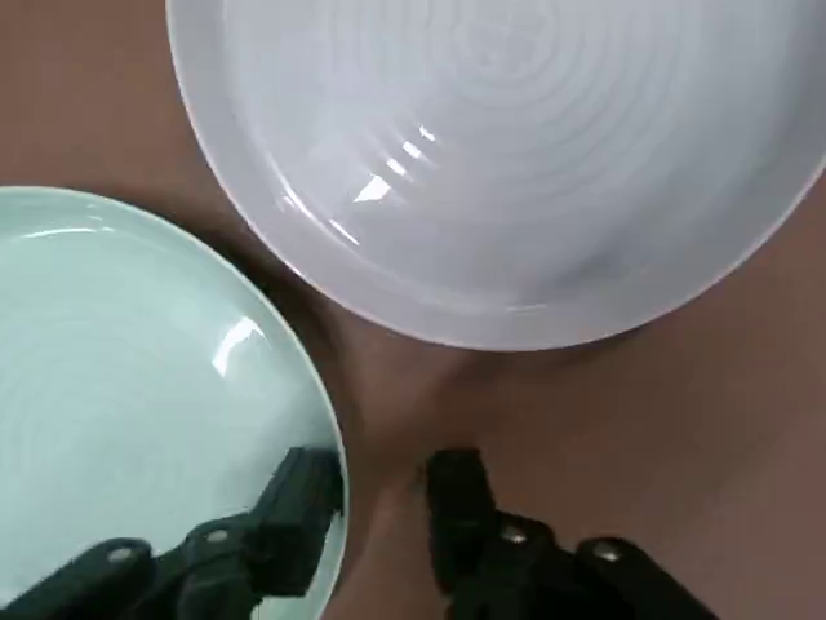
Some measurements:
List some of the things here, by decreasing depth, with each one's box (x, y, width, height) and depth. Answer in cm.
light green plate: [0, 187, 347, 433], 17.0 cm
white plate: [168, 0, 658, 349], 15.3 cm

